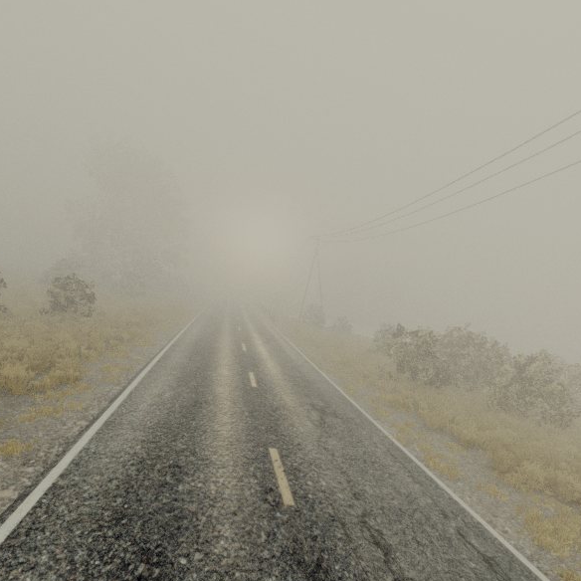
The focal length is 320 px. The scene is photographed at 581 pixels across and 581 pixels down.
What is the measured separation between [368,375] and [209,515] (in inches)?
516

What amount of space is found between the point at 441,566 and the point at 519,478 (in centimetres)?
489

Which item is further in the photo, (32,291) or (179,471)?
(32,291)

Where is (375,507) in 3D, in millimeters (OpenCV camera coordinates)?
(1443, 3712, 5288)

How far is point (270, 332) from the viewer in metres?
25.8

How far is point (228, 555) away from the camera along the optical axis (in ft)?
12.5

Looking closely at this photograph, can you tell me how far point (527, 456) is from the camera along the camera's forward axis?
28.6ft

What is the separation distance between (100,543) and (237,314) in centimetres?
3185

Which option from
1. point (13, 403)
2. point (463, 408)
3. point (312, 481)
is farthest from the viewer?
point (463, 408)

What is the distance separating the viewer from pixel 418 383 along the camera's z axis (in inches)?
620

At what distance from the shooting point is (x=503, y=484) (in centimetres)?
757

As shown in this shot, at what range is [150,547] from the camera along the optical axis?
12.3 ft

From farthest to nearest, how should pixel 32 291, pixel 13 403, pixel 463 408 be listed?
1. pixel 32 291
2. pixel 463 408
3. pixel 13 403

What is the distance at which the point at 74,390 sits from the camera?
27.4ft

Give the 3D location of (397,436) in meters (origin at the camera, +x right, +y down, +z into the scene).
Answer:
(3.01, 4.14, 8.83)

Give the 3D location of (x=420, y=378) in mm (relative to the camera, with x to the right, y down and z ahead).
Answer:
(6459, 4453, 15728)

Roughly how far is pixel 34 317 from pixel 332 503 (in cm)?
1601

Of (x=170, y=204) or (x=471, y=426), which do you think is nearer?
(x=471, y=426)

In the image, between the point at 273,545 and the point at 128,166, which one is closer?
the point at 273,545

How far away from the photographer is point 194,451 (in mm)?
6032

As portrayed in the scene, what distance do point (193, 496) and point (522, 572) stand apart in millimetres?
4983

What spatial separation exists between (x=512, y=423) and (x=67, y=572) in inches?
559
